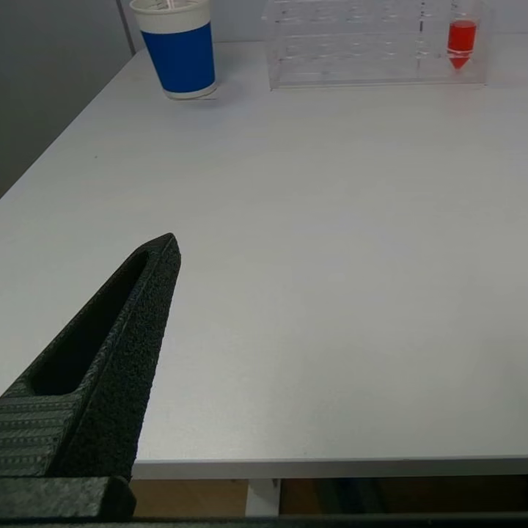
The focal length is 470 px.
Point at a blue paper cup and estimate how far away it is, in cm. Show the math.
Location: (183, 83)
Edges: (148, 50), (212, 45)
Size in the image = sqrt((212 - 148)^2 + (50 - 45)^2) = 64 px
Real size: about 6.5 cm
Distance from the camera = focal length * real size / size in the image = 470 * 6.5 / 64 = 47.7 cm
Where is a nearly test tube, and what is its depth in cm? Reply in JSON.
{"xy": [460, 28], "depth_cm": 48.8}
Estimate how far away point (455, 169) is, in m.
0.386
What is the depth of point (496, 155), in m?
0.399
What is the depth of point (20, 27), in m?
0.697
